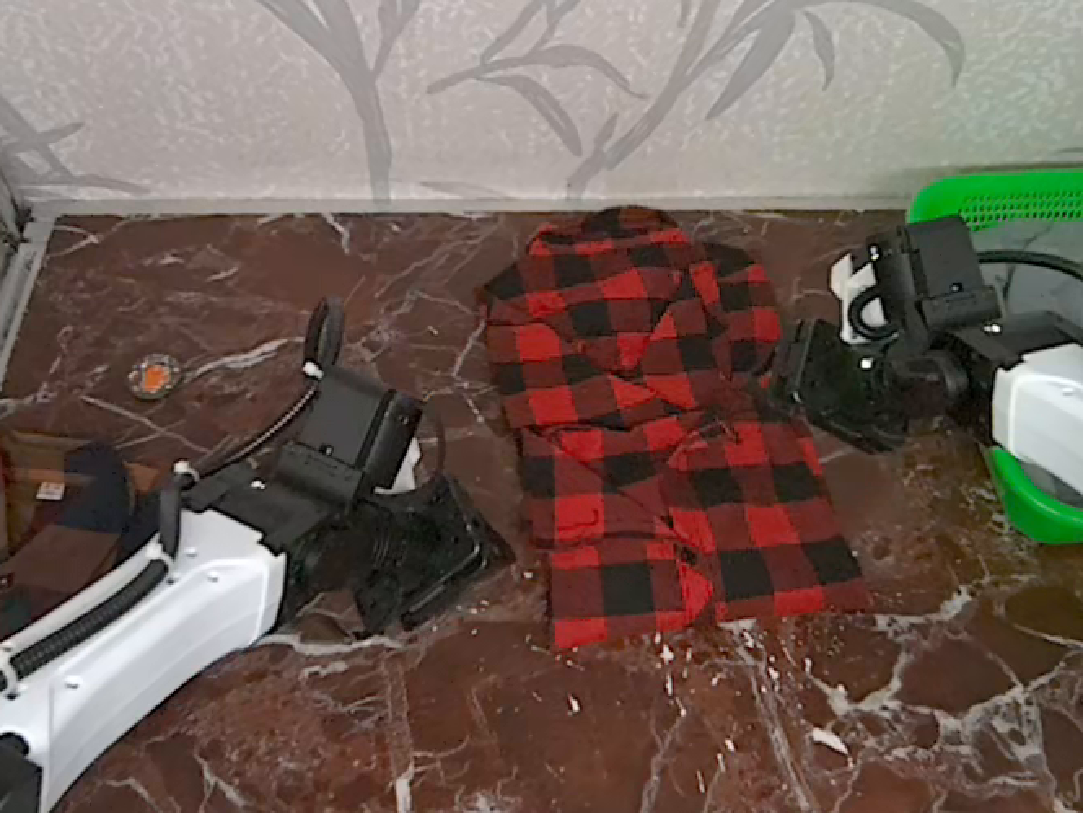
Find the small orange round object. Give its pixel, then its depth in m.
(150, 377), 1.109 m
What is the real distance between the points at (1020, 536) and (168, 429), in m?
0.745
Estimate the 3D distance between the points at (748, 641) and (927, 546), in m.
0.181
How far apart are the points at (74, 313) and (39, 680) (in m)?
0.745
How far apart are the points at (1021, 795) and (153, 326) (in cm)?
84.6
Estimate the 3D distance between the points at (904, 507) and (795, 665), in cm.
18.4
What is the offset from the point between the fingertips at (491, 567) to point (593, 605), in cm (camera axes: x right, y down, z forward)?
7.7, 4.0, 5.4
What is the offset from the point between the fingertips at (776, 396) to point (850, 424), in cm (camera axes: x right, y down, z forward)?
3.4, 1.3, -9.6
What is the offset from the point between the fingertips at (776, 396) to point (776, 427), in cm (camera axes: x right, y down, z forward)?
2.0, 3.3, 9.6
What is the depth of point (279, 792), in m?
0.872
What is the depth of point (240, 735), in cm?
90.0
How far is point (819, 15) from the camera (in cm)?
112.2
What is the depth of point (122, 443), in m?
1.070
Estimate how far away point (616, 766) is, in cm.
88.4
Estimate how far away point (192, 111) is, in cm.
120.0
